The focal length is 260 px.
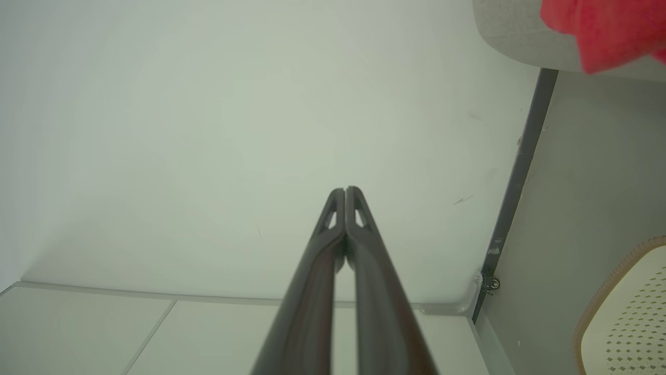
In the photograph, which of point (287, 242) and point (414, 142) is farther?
point (287, 242)

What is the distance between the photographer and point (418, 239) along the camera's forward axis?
95.7cm

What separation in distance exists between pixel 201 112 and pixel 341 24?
45.3 cm

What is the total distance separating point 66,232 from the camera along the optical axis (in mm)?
969

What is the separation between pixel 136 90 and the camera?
0.71 metres

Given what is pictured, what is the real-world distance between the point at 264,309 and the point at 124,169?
0.73 metres

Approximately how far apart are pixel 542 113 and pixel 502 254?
498 millimetres

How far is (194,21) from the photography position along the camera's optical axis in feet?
2.06

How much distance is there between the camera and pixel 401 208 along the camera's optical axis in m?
0.90

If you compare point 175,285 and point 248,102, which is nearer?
point 248,102

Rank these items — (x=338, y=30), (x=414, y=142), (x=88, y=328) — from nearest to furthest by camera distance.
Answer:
(x=338, y=30) → (x=414, y=142) → (x=88, y=328)

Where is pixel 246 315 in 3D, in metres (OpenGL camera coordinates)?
(-0.362, -0.456, -1.064)

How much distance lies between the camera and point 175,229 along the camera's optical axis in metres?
0.95

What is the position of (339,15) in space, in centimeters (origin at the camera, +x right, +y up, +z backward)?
(1.5, 46.6, -62.5)

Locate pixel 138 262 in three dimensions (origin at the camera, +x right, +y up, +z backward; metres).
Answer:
(-0.800, -0.232, -1.036)

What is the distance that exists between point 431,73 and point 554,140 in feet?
1.30

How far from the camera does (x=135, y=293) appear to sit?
1.13 meters

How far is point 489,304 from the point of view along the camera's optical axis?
3.391 feet

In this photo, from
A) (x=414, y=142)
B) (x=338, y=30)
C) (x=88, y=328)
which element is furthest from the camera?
(x=88, y=328)

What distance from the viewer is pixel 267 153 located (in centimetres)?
80.4

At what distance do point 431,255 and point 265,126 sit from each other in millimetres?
757

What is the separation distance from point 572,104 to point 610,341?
558mm

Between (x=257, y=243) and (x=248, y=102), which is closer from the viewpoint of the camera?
(x=248, y=102)
